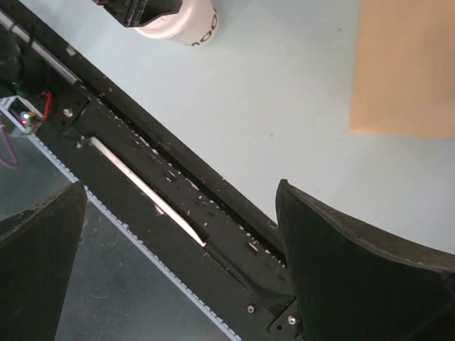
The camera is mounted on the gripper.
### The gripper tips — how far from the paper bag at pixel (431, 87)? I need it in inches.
roughly 7.1 inches

